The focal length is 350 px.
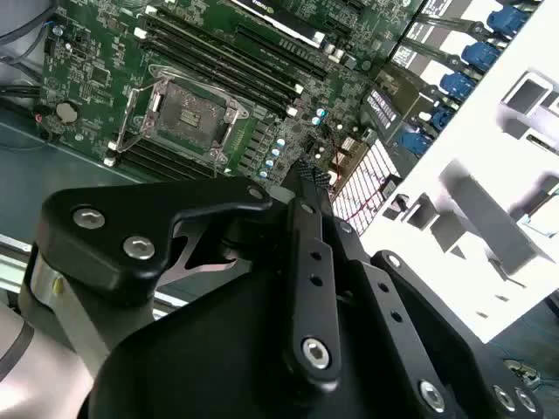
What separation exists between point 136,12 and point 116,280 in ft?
1.020

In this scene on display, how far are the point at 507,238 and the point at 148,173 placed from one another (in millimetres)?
360

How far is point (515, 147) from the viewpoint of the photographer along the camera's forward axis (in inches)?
14.44

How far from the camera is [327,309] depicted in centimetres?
7.5

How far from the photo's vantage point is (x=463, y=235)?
382 mm

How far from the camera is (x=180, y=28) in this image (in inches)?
11.93

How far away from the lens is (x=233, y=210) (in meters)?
0.104

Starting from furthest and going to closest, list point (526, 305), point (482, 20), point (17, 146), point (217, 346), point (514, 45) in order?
point (526, 305) → point (17, 146) → point (482, 20) → point (514, 45) → point (217, 346)

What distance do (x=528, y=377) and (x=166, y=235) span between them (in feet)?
8.254

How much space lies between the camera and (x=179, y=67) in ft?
1.055

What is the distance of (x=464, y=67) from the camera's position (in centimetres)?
21.0

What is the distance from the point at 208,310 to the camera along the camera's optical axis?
0.236 ft

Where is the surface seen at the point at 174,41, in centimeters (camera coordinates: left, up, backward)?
(9.3, 14.9, -30.8)

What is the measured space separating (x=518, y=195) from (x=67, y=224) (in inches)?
18.05

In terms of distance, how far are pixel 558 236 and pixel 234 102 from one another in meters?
0.430

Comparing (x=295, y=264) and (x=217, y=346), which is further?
(x=295, y=264)

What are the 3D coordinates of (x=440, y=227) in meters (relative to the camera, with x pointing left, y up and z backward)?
(-0.197, -0.024, -0.418)

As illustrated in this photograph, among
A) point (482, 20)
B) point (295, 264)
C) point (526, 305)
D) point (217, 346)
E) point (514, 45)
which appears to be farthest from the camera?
point (526, 305)

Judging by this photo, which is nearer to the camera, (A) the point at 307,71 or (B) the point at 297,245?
(B) the point at 297,245

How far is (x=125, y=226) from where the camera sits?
0.254 feet

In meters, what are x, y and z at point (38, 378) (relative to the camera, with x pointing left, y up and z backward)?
(0.265, -0.189, -0.379)

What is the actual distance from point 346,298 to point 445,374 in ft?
0.104
